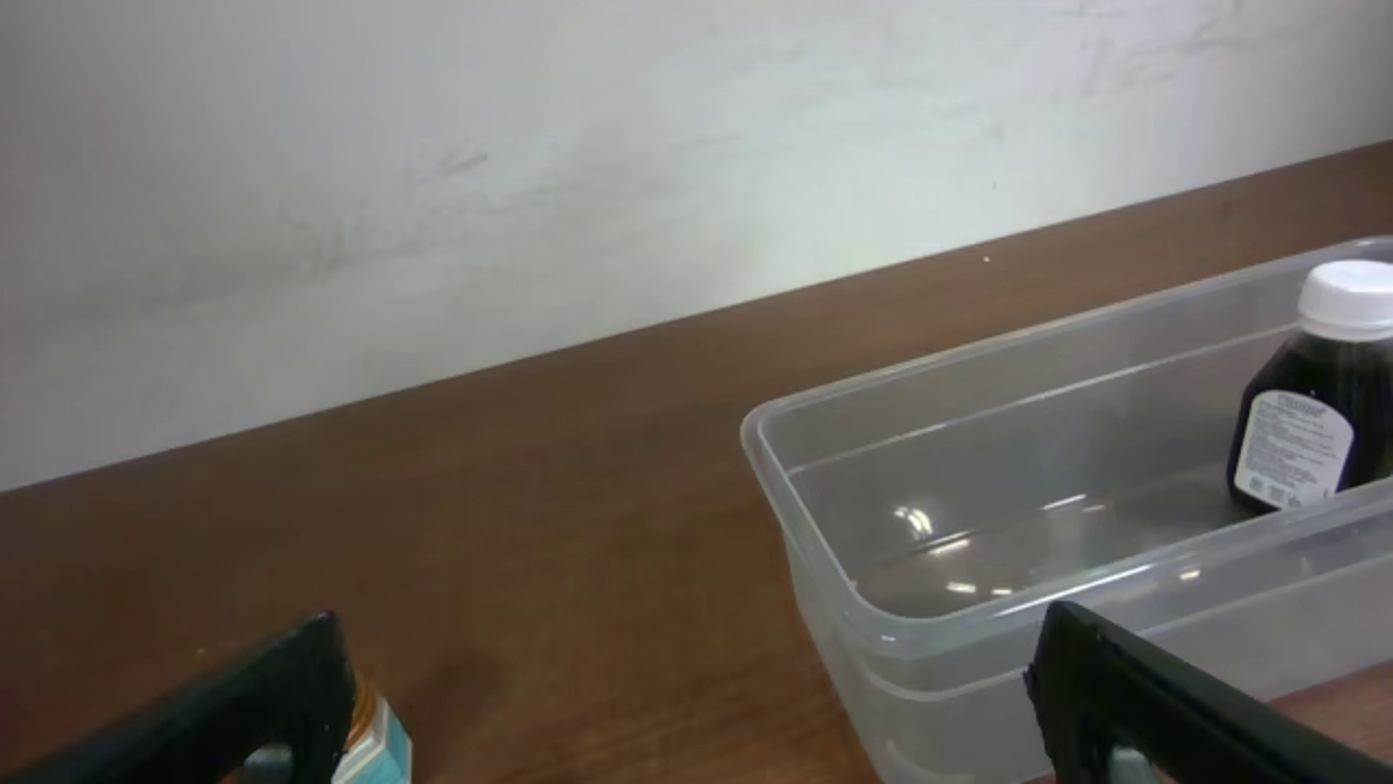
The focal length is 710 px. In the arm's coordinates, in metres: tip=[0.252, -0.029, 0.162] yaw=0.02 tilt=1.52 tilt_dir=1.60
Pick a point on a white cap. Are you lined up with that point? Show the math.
White cap: at (1346, 292)
Spot straight below the gripper: below the image
Offset right in the image ≈ 0.232 m
Offset up in the image ≈ 0.177 m
Image right, in the arm's axes = (cos(yaw), sin(yaw)) = (cos(0.02), sin(0.02)) = (1.000, 0.020)
Image up, in the arm's axes = (-sin(yaw), cos(yaw)) = (-0.020, 1.000)
Move = offset right · image right + offset up · image up = 0.232 · (1.000, 0.020) + 0.177 · (-0.020, 1.000) = (0.228, 0.182) m
Goal = tip + move = (0.252, -0.029) + (0.228, 0.182) = (0.480, 0.153) m
Length of the move = √(0.228² + 0.182²) = 0.292 m
Lined up (within 0.02 m)? 0.292 ≥ 0.02, so no
